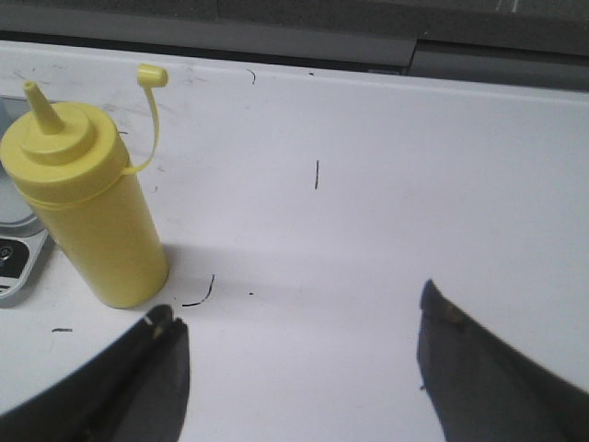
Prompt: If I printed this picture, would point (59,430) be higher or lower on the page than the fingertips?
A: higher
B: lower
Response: B

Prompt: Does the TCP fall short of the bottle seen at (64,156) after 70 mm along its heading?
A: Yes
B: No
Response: A

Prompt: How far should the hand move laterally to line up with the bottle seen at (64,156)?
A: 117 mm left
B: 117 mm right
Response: A

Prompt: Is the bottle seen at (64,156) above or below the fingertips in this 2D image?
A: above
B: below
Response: A

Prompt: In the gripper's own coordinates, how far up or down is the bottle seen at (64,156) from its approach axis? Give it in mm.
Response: 16 mm up.

